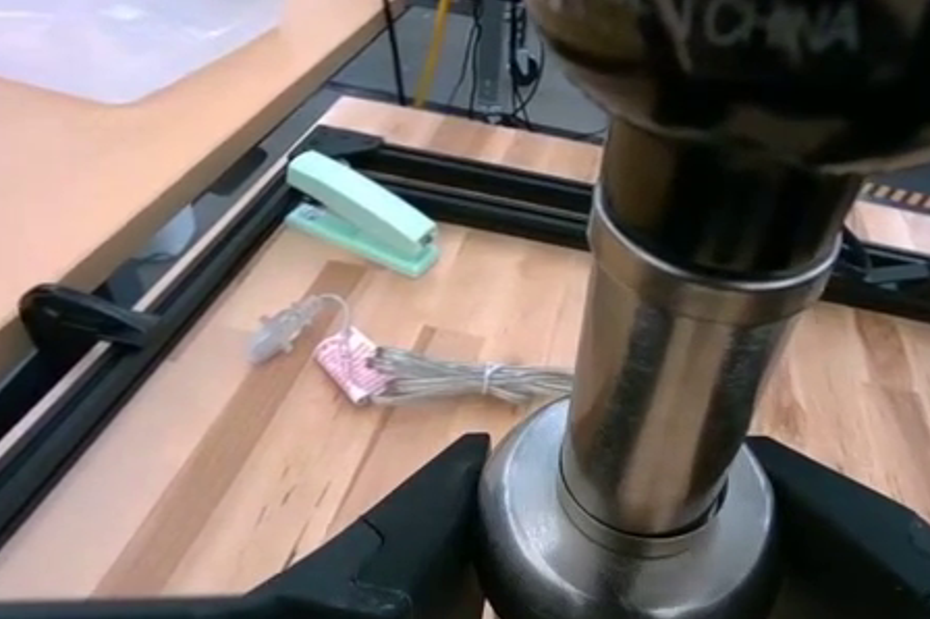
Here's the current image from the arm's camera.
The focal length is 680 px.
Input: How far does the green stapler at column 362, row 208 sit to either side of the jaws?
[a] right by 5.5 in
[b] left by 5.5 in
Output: [b]
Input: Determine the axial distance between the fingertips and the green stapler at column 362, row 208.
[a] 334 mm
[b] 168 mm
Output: [a]
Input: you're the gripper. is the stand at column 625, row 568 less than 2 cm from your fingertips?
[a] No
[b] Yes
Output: [a]
